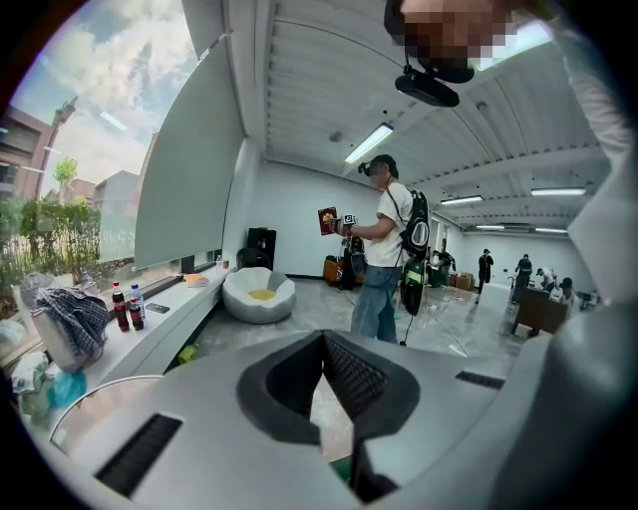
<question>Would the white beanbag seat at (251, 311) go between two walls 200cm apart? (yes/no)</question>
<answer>yes</answer>
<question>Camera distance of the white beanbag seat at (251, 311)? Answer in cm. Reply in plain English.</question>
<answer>The depth of the white beanbag seat at (251, 311) is 133.8cm.</answer>
